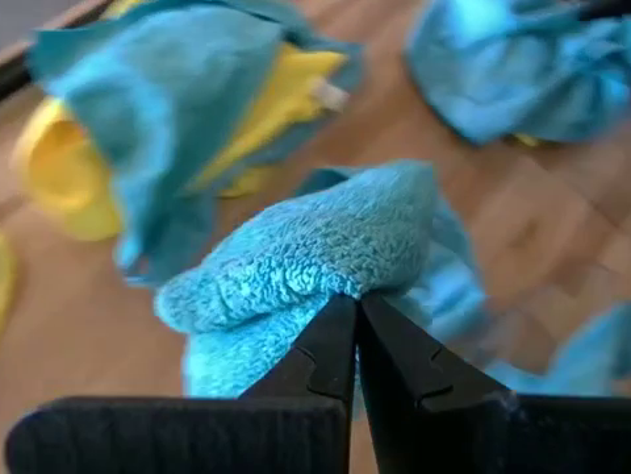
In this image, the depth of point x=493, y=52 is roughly 18.4 in.
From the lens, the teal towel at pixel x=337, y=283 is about 4.2 in away.
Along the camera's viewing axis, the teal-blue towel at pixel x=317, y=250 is 4.5 in out.
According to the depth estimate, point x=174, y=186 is 13.8 in from the camera.
